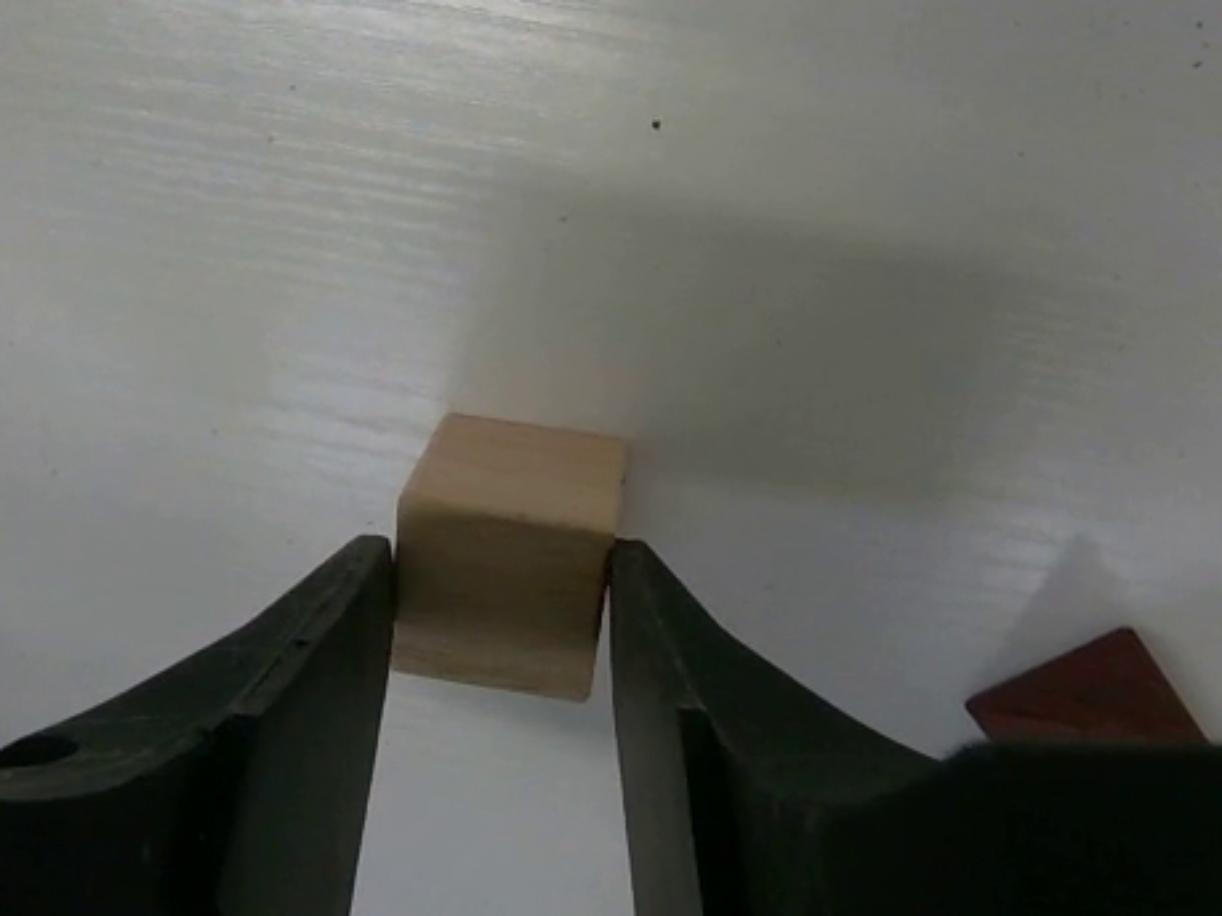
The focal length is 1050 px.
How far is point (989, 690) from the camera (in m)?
0.174
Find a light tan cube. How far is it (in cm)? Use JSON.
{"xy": [509, 552], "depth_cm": 14.3}
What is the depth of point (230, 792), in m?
0.073
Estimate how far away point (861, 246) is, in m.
0.148
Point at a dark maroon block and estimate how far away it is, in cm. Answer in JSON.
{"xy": [1084, 690], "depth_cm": 16.3}
